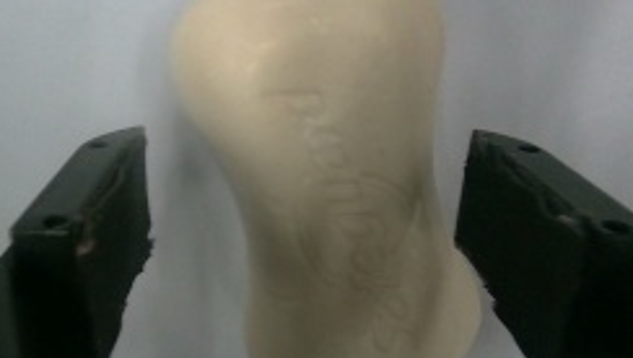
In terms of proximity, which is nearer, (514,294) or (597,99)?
(514,294)

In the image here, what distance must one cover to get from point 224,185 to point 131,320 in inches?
1.80

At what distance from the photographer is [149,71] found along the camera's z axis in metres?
0.125

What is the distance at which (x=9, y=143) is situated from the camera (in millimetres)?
126

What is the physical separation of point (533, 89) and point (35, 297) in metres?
0.117

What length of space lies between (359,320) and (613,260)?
0.056m

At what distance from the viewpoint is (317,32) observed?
0.100 meters

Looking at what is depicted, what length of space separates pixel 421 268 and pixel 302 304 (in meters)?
0.025

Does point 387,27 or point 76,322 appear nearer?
point 76,322

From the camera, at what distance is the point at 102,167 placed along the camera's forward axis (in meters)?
0.080

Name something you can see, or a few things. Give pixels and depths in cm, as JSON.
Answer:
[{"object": "cream soap", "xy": [335, 185], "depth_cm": 10.7}]

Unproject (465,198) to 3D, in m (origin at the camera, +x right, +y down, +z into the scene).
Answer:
(0.026, 0.003, 0.103)

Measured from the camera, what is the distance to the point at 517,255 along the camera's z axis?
0.087 m

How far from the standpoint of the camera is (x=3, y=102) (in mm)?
123

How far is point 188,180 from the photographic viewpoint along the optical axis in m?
0.135

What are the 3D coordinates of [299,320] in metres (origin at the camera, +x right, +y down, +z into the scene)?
(-0.004, 0.029, 0.119)

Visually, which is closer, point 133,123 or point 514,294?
point 514,294

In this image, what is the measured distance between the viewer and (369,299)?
11.6 centimetres
